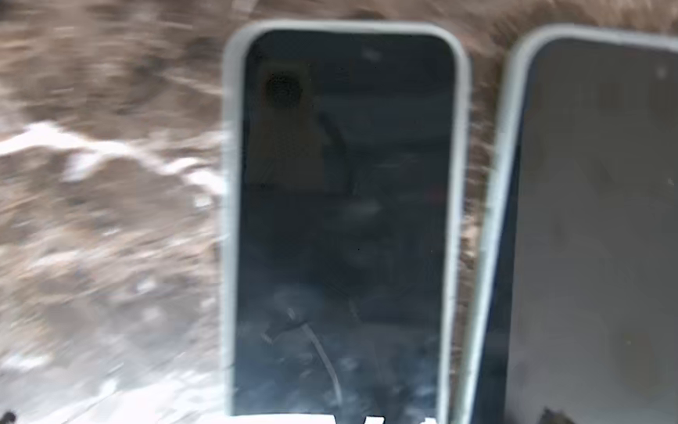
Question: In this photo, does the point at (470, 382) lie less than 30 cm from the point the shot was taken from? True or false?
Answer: true

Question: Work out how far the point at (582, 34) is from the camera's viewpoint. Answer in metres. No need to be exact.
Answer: 0.17 m

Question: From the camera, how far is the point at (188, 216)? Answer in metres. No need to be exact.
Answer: 0.17 m

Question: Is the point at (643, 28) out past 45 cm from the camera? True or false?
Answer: false

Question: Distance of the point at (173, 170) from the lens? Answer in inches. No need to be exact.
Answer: 7 in

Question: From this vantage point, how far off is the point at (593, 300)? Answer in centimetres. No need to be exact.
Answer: 19 cm

